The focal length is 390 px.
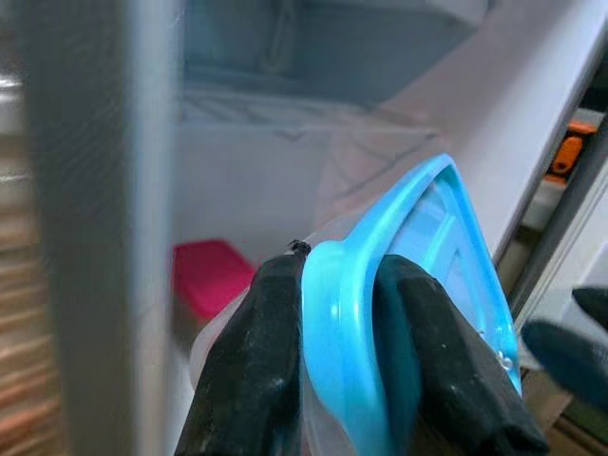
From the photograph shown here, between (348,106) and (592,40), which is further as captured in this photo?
(348,106)

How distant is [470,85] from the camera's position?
0.364 meters

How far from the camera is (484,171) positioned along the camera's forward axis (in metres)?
0.371

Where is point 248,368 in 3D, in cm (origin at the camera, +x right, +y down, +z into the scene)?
(-0.9, 2.2, 6.0)

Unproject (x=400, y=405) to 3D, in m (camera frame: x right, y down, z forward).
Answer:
(0.016, 0.031, 0.066)

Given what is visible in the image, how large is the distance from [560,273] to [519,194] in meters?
0.080

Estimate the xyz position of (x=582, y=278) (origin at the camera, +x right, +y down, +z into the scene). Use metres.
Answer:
(0.240, 0.046, 0.338)

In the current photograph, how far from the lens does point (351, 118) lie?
16.84 inches

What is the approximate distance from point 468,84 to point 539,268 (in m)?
0.185

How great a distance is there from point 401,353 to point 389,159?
0.390m

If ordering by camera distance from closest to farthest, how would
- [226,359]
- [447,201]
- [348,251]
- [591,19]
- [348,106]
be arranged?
1. [226,359]
2. [348,251]
3. [447,201]
4. [591,19]
5. [348,106]

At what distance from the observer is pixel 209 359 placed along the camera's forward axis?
0.065 metres

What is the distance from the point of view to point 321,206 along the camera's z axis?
1.536ft

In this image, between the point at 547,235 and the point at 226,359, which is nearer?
the point at 226,359

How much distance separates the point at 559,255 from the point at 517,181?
0.246ft

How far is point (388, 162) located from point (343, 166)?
0.178ft

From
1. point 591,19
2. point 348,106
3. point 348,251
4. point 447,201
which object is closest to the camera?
point 348,251

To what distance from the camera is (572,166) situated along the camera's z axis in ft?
1.103

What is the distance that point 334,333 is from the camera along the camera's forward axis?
0.072 meters

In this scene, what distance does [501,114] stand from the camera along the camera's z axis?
352mm

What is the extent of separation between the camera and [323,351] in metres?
0.071

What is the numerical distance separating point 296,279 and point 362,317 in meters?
0.015

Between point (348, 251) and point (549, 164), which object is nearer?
point (348, 251)
